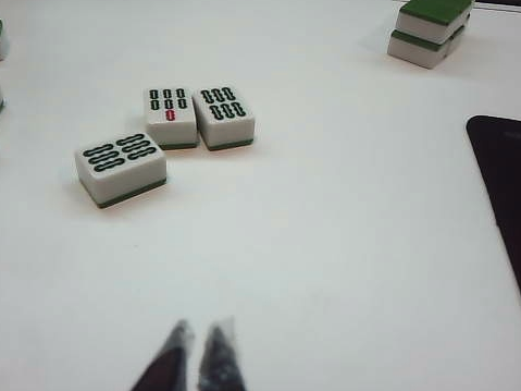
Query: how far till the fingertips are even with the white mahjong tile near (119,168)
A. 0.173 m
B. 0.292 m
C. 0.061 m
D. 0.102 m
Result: A
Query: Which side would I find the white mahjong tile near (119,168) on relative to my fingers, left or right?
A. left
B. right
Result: A
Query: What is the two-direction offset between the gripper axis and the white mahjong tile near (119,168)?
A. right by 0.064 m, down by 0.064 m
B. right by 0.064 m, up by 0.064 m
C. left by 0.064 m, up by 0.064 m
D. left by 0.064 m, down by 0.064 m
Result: D
